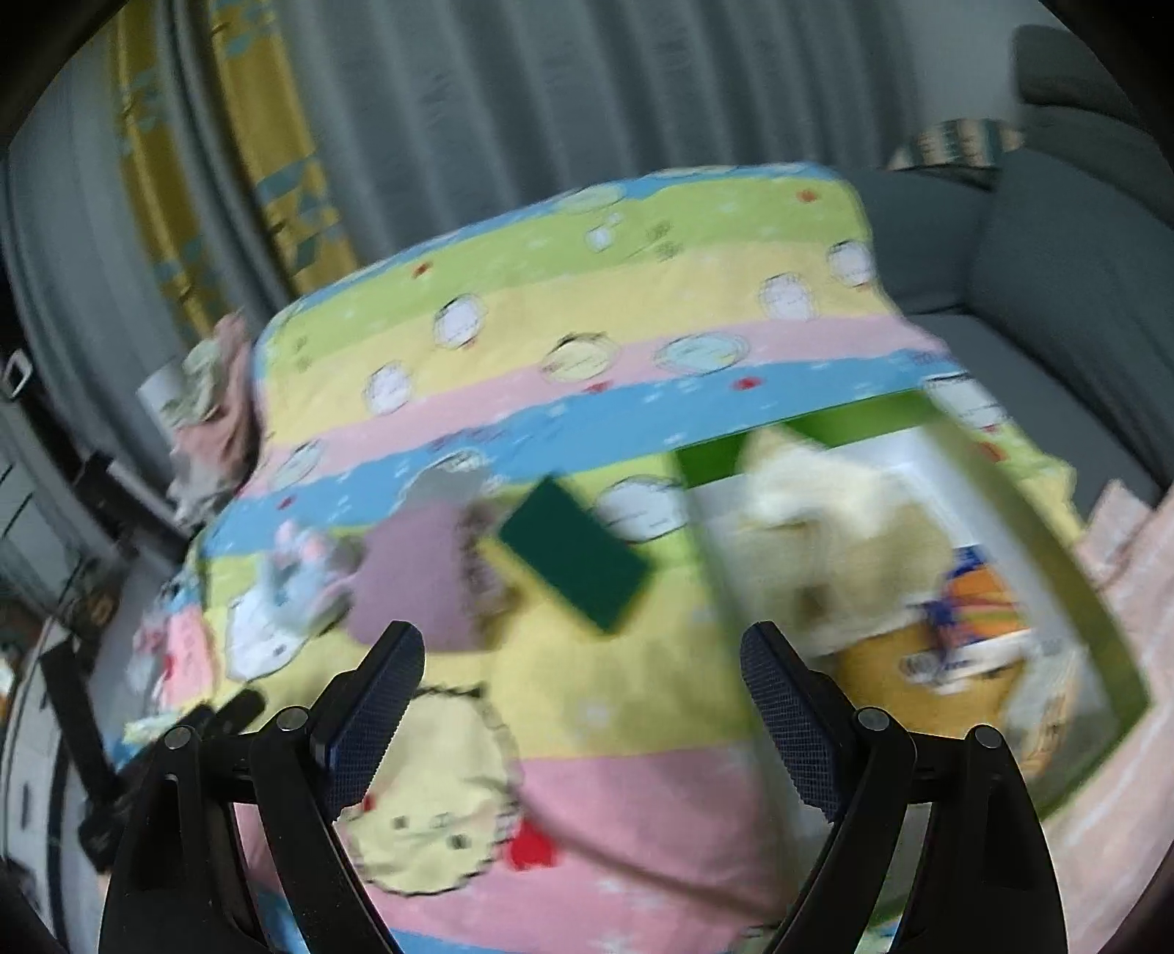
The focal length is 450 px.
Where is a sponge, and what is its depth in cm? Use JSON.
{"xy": [580, 561], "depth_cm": 26.7}
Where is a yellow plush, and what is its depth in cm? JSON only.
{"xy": [916, 682], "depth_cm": 15.3}
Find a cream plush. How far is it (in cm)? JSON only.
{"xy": [822, 506], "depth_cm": 20.5}
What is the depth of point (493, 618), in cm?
30.8
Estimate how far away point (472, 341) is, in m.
0.58
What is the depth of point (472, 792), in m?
0.21
